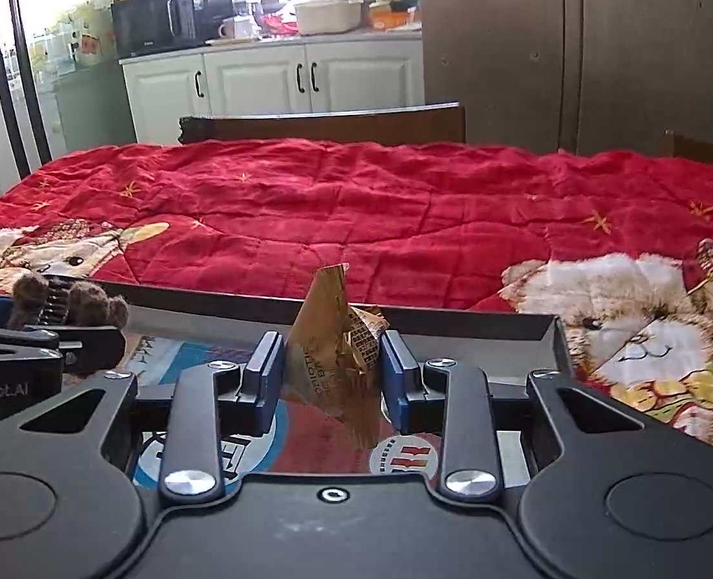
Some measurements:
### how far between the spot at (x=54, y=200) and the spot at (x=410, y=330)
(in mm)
475 mm

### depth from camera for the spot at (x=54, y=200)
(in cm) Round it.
49 cm

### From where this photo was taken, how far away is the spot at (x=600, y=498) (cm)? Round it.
5 cm

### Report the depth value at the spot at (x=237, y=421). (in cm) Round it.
9 cm

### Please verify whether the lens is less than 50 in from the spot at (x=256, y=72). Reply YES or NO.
NO

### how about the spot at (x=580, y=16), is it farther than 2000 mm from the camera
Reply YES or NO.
NO

